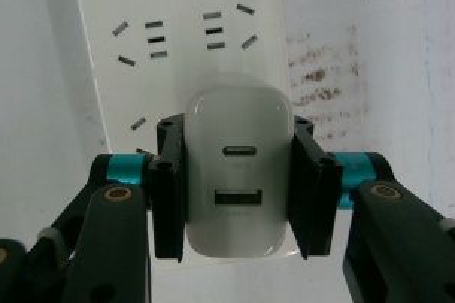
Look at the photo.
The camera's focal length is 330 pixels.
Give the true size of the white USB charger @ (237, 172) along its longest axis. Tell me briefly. Judging from the image, the white USB charger @ (237, 172) is about 5.2 cm long.
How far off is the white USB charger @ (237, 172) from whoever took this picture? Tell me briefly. The camera sees the white USB charger @ (237, 172) at a depth of 9.2 cm.
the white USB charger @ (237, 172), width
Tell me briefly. Measured across, the white USB charger @ (237, 172) comes to 2.9 cm.
